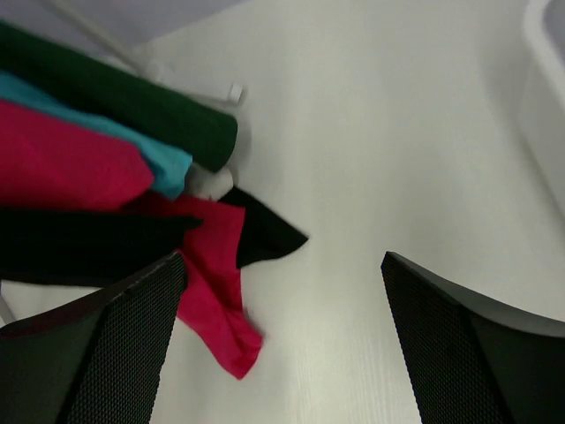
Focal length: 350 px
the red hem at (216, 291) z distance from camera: 44.7 cm
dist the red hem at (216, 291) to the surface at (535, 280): 35.8 cm
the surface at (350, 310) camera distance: 40.8 cm
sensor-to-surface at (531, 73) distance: 28.8 cm
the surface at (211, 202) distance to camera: 46.4 cm
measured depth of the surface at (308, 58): 49.0 cm
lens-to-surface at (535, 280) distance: 34.4 cm
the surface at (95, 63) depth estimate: 29.6 cm
